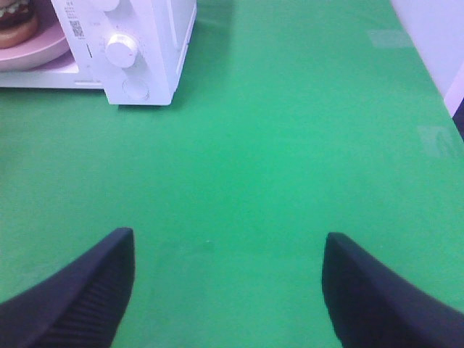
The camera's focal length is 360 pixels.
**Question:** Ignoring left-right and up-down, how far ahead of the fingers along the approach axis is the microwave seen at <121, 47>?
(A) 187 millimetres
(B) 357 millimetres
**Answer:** (B)

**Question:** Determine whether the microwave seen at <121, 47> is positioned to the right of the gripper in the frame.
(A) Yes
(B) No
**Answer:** (B)

